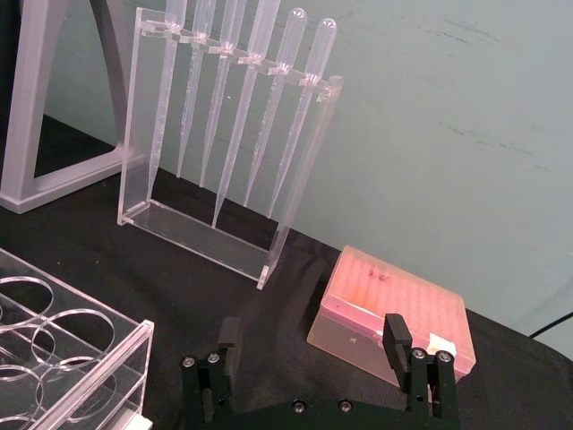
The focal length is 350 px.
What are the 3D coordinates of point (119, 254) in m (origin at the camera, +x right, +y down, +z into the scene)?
(-0.151, 0.036, 0.320)

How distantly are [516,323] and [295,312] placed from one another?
0.726m

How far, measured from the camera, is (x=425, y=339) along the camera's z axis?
0.262 metres

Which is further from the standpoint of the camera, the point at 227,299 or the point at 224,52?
the point at 227,299

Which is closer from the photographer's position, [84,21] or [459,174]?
[459,174]

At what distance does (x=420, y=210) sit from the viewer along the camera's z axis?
721mm

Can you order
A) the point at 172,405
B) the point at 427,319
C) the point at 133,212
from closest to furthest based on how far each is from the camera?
the point at 172,405
the point at 427,319
the point at 133,212

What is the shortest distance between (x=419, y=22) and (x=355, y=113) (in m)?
0.174

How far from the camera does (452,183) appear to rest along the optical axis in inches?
26.70

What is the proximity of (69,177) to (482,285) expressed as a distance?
79.6 cm

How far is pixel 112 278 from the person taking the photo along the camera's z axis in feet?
0.968

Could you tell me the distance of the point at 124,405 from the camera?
19.5 centimetres

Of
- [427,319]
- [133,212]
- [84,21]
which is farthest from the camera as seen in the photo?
[84,21]

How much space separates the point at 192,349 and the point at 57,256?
0.482 feet

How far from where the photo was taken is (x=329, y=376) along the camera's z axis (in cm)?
27.7

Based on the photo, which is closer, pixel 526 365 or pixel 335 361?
pixel 335 361

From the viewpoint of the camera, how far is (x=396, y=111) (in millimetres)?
638

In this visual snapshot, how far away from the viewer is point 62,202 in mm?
347

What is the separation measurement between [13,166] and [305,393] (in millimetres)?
307

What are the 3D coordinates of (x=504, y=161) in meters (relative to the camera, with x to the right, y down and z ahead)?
(0.396, -0.098, 0.634)

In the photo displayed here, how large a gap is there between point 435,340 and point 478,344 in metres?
0.143

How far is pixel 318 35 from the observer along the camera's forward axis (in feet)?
0.778

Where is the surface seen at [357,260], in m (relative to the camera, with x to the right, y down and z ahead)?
(0.065, 0.040, 0.318)
